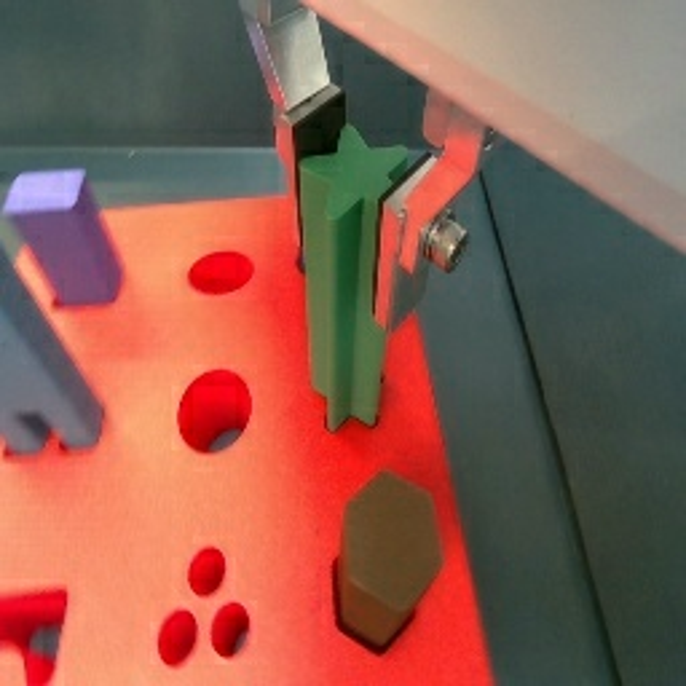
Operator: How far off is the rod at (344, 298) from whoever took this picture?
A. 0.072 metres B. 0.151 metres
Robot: B.
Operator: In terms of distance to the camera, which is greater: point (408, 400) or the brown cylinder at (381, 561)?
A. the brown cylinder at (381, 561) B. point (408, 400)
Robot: B.
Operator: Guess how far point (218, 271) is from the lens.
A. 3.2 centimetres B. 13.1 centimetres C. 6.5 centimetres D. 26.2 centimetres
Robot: D.
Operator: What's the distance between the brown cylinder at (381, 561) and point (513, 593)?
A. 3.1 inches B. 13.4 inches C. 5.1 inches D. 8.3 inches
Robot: C.
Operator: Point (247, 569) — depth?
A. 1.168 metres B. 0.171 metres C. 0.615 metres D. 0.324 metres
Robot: B.
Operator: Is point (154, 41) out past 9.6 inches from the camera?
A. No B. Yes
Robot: B.
